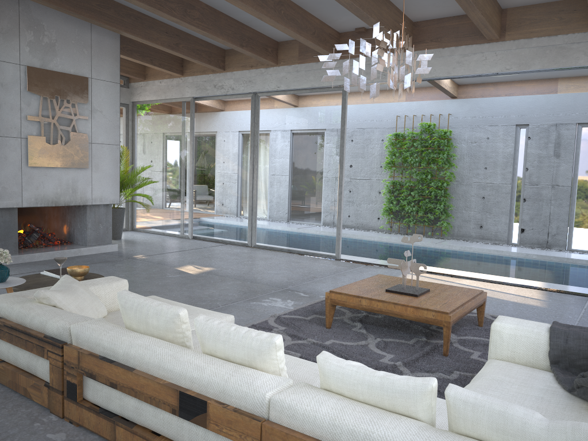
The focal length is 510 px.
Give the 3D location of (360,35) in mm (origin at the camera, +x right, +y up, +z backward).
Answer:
(985, 2751, -7564)

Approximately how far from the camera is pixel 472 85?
1093 cm

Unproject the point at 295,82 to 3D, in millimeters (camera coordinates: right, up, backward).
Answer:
(23, 2243, -8304)

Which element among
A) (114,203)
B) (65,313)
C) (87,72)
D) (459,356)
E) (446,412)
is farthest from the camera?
(114,203)

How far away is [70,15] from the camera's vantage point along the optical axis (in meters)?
7.32

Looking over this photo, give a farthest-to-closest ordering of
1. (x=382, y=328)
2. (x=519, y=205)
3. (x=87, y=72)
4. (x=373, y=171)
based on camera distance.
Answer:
(x=373, y=171) > (x=519, y=205) > (x=87, y=72) > (x=382, y=328)

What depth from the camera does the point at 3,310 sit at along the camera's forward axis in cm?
313

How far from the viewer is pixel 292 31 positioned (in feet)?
22.2

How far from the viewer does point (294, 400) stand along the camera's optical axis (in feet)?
6.29

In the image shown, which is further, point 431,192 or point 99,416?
point 431,192

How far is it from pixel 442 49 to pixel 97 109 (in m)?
5.14

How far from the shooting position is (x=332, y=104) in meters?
8.10

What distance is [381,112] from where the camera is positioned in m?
12.1

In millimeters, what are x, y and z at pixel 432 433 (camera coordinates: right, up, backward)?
(458, -706, -1690)

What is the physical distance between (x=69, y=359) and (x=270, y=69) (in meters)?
6.76

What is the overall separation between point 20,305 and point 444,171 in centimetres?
949

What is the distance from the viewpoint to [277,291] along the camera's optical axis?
19.3 feet

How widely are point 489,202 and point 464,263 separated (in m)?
2.72

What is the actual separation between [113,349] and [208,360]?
58 cm

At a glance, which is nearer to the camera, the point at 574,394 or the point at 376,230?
the point at 574,394

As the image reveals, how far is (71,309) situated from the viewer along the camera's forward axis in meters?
3.16

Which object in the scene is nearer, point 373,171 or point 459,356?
point 459,356

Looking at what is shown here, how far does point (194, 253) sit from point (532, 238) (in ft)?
22.3
